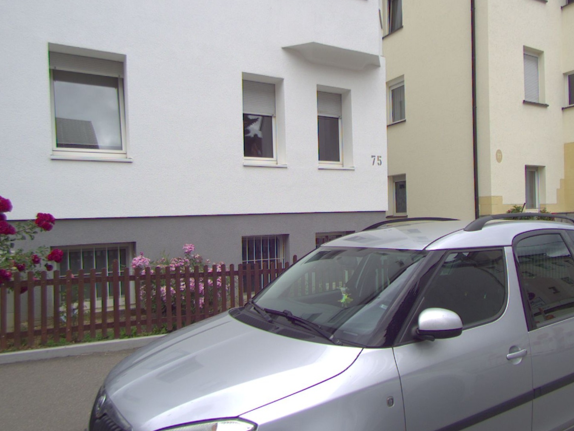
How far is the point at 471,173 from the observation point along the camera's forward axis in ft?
40.7

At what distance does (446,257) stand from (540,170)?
43.1 feet

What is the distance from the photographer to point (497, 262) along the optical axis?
2.47m

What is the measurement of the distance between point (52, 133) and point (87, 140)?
510mm

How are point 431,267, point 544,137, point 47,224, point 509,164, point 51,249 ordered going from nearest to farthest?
1. point 431,267
2. point 47,224
3. point 51,249
4. point 509,164
5. point 544,137

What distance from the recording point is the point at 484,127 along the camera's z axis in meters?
12.1

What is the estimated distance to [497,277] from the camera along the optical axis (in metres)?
2.51

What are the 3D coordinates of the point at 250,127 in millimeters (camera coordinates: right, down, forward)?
(-1119, -2592, 13022)

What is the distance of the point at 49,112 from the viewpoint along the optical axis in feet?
21.1

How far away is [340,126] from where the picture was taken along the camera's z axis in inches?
356

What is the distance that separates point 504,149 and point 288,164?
788 cm

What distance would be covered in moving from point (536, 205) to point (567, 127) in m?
2.67

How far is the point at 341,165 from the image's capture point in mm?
8597

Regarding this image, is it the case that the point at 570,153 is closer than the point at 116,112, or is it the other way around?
the point at 116,112

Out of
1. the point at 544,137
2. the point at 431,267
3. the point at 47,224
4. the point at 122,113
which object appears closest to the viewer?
the point at 431,267

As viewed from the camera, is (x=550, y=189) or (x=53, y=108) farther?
(x=550, y=189)

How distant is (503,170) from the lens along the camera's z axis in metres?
12.4

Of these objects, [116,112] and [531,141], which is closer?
[116,112]

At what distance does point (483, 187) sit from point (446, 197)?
1324mm

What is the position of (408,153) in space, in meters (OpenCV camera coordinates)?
(4.23, -2.04, 14.58)

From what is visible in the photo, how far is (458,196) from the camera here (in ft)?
42.4

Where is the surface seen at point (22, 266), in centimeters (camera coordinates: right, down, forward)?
(-341, 63, 539)

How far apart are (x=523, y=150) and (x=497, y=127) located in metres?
1.34
